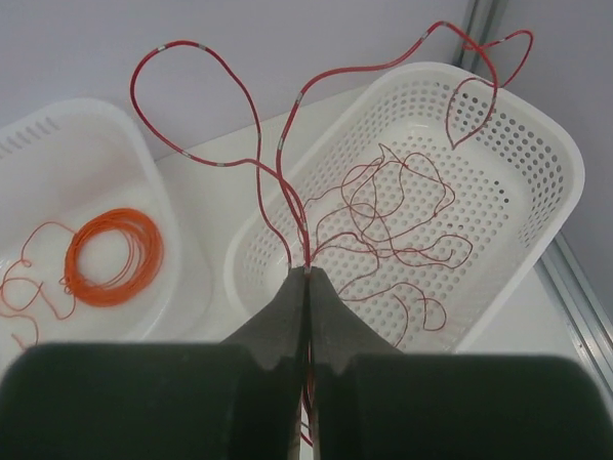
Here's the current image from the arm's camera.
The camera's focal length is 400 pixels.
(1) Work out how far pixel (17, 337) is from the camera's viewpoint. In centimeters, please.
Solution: 50.9 cm
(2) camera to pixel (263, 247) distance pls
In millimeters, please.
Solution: 454 mm
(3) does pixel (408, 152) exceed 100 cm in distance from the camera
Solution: no
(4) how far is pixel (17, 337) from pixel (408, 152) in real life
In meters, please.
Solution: 0.554 m
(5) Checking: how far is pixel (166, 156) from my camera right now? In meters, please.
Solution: 0.577 m
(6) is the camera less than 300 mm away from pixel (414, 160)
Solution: no
